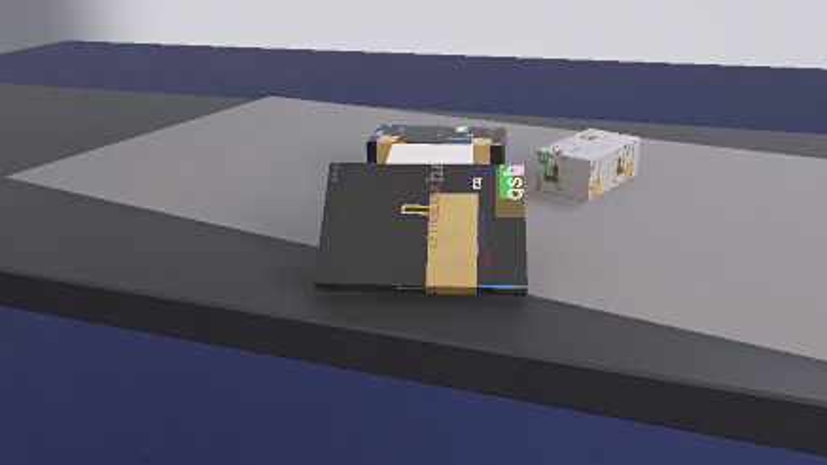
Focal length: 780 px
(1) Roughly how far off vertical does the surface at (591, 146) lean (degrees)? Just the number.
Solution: 89
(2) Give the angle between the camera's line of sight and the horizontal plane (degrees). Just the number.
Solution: 22
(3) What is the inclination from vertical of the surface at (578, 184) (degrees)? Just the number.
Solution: 0
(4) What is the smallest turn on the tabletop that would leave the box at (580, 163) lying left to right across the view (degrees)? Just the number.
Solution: 50
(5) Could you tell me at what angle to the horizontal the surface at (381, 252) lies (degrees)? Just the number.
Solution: 37
